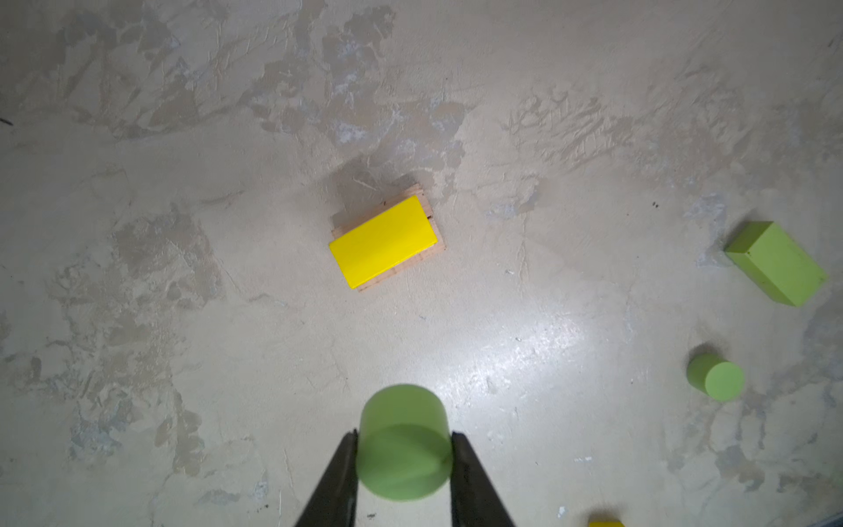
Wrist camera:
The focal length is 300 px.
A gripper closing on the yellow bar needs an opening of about 1.2 inches.
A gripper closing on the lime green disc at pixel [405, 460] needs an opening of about 1.1 inches.
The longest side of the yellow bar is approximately 2.4 inches.
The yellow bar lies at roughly 7.0 inches from the camera.
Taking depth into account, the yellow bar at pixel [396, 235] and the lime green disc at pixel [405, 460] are 4.5 inches apart.
